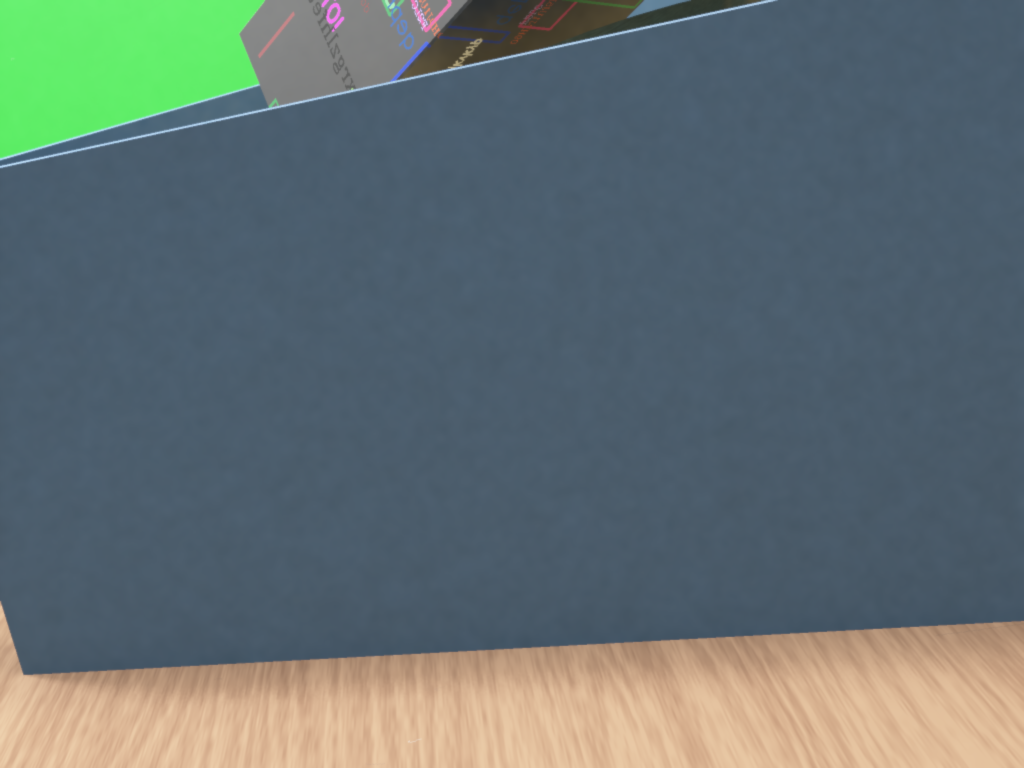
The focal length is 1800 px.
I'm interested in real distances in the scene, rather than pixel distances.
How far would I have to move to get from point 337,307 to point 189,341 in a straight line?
0.054m
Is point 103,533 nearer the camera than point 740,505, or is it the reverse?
point 740,505
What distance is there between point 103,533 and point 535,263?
0.185m
